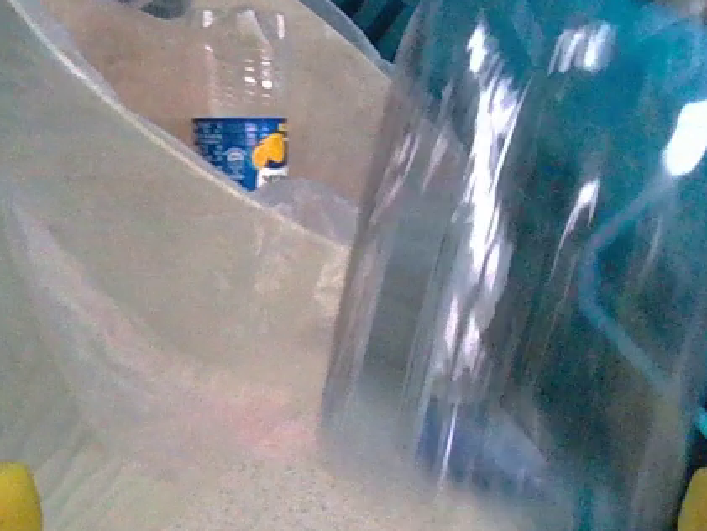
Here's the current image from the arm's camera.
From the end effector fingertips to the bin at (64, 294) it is 0.144 metres.
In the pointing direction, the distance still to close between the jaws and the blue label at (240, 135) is 0.296 metres.
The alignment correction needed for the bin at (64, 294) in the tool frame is 0.092 metres to the left and 0.029 metres down.
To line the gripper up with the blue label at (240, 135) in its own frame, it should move 0.069 metres to the left and 0.034 metres down.
